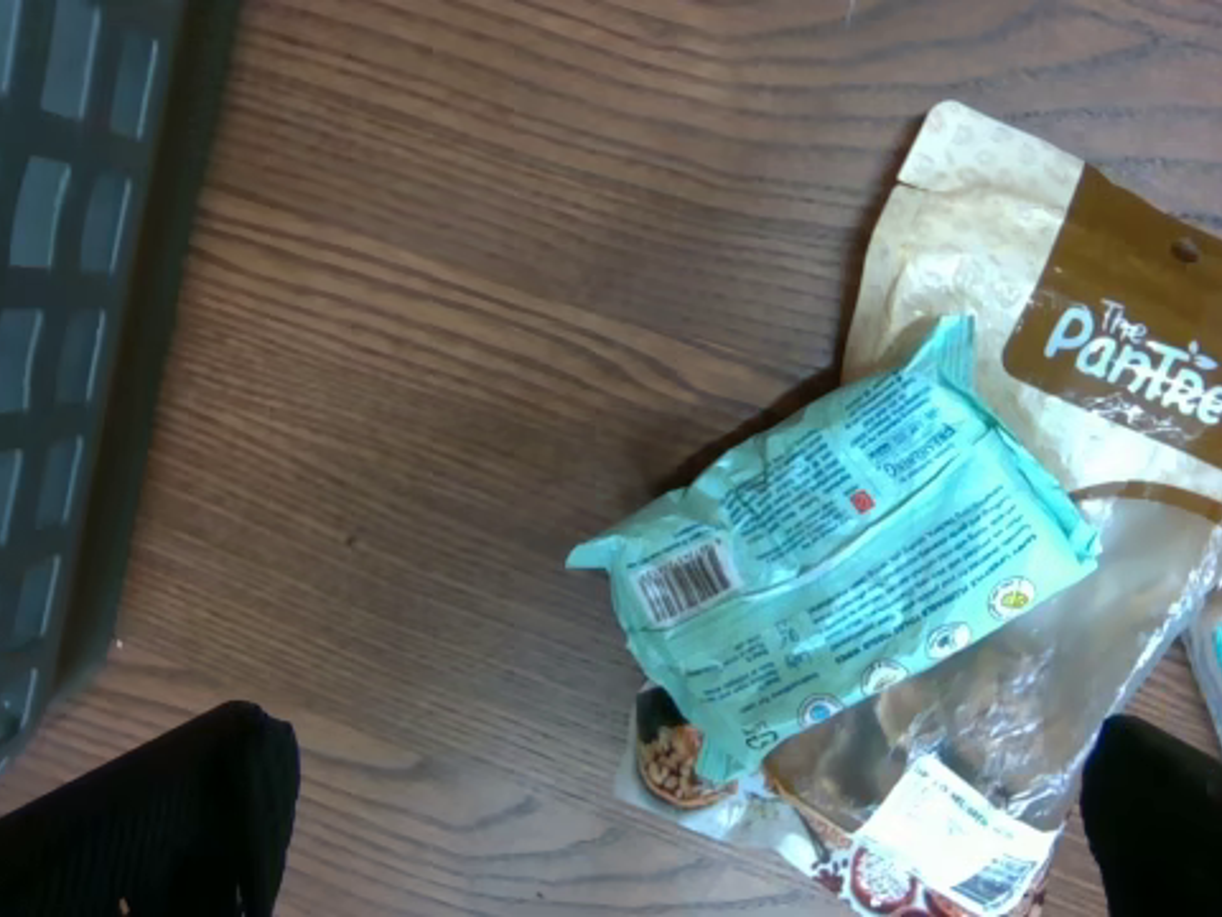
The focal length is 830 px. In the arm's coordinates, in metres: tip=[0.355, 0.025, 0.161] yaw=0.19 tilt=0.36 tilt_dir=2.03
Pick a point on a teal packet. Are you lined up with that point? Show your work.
Teal packet: at (877, 531)
Going straight down, the gripper lands at: (722, 531)
Error right in the image ≈ 0.040 m
Error up in the image ≈ 0.003 m
Image right, in the arm's axes = (cos(yaw), sin(yaw)) = (cos(0.19), sin(0.19)) = (0.982, 0.189)
Image up, in the arm's axes = (-sin(yaw), cos(yaw)) = (-0.189, 0.982)
Move = error right × image right + error up × image up = 0.040 × (0.982, 0.189) + 0.003 × (-0.189, 0.982) = (0.039, 0.011) m
New position = tip + move = (0.355, 0.025) + (0.039, 0.011) = (0.394, 0.036) m
Length of the move = √(0.039² + 0.011²) = 0.041 m
Lined up (within 0.02 m)? 0.041 ≥ 0.02, so no
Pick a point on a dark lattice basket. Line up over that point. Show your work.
Dark lattice basket: at (34, 136)
Going straight down, the gripper lands at: (722, 531)
Error right in the image ≈ -0.155 m
Error up in the image ≈ 0.094 m
Image right, in the arm's axes = (cos(yaw), sin(yaw)) = (cos(0.19), sin(0.19)) = (0.982, 0.189)
Image up, in the arm's axes = (-sin(yaw), cos(yaw)) = (-0.189, 0.982)
Move = error right × image right + error up × image up = -0.155 × (0.982, 0.189) + 0.094 × (-0.189, 0.982) = (-0.170, 0.063) m
New position = tip + move = (0.355, 0.025) + (-0.170, 0.063) = (0.185, 0.088) m
Length of the move = √((-0.170)² + 0.063²) = 0.181 m
Lined up before the move (within 0.02 m)? 0.181 ≥ 0.02, so no
